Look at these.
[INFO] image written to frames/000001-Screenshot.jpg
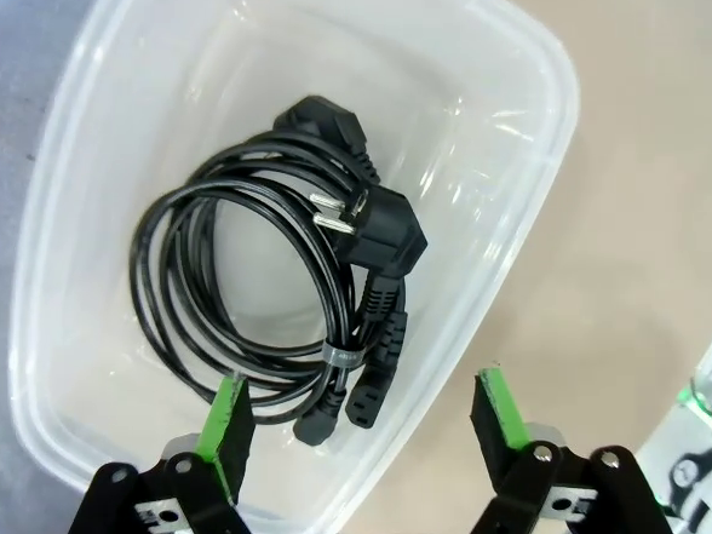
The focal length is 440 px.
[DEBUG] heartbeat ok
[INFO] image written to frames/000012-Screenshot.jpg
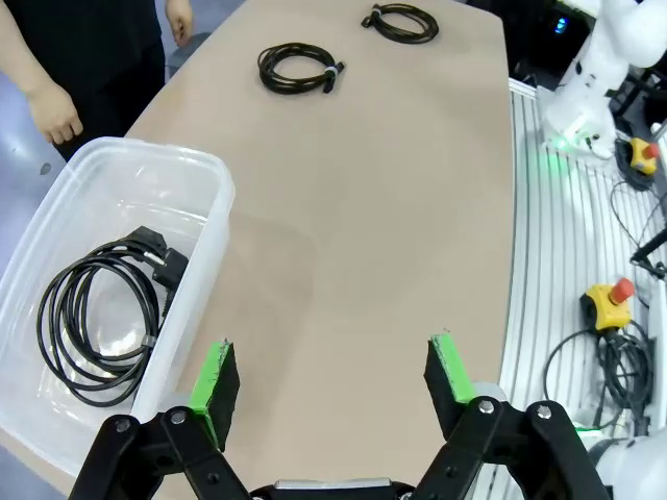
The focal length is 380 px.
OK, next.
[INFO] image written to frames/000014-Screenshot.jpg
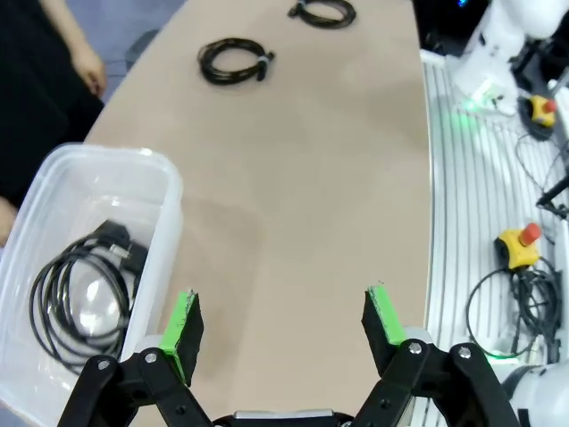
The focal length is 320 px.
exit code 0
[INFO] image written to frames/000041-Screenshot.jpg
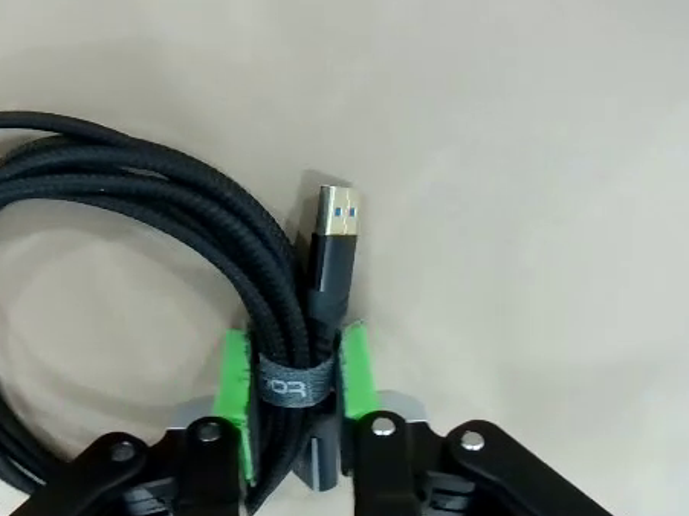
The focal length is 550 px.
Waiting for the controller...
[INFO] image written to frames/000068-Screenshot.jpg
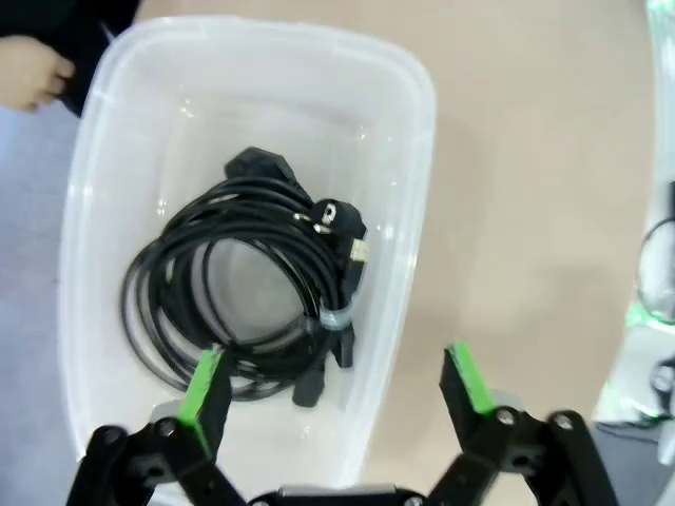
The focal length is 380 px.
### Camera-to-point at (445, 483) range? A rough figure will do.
Approx. 7 cm.

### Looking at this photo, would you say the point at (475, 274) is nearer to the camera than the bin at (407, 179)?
No.

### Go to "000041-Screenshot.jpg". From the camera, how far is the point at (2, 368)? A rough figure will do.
Approx. 15 cm.

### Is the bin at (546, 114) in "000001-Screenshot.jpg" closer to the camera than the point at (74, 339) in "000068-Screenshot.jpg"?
Yes.

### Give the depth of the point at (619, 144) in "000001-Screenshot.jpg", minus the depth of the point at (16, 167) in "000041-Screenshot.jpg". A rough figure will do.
17 cm.

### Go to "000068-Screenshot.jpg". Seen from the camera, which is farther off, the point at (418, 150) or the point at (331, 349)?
The point at (331, 349).

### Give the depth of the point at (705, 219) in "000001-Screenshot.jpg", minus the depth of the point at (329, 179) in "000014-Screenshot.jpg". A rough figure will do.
-18 cm.

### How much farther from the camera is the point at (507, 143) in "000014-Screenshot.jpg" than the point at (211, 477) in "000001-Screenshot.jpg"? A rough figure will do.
64 cm.

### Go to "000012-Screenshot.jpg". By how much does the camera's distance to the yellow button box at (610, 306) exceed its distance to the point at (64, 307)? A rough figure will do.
Approx. 20 cm.

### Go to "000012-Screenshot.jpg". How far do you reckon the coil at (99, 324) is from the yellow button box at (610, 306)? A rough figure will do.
Approx. 78 cm.

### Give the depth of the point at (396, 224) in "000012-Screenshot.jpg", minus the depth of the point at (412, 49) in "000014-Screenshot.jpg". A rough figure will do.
-16 cm.

